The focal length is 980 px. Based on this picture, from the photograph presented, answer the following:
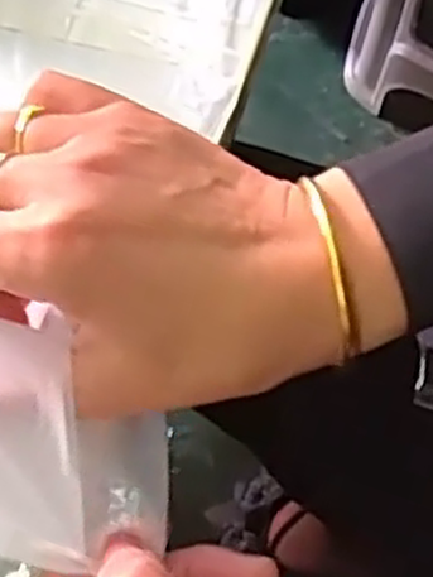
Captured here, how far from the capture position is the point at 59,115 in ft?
1.021

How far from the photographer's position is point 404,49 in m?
1.031

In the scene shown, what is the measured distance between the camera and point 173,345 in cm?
28.3

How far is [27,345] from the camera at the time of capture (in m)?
0.306

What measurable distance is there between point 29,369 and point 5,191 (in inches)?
2.17

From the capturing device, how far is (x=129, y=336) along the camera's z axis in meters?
0.283

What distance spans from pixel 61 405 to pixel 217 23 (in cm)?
17.4

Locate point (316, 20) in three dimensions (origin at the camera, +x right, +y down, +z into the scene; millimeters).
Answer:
(124, -334, 1193)

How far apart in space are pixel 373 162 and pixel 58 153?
0.098m

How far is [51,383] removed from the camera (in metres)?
0.298

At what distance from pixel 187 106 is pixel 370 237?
0.387 feet

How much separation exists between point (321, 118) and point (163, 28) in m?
0.814

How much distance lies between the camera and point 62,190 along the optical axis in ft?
0.914

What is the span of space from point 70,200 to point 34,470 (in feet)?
0.284

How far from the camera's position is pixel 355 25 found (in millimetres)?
1180

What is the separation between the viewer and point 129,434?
0.322 metres

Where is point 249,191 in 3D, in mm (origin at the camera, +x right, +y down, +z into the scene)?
(10, -31, 304)

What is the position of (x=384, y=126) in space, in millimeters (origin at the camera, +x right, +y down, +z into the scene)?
(202, -194, 1158)
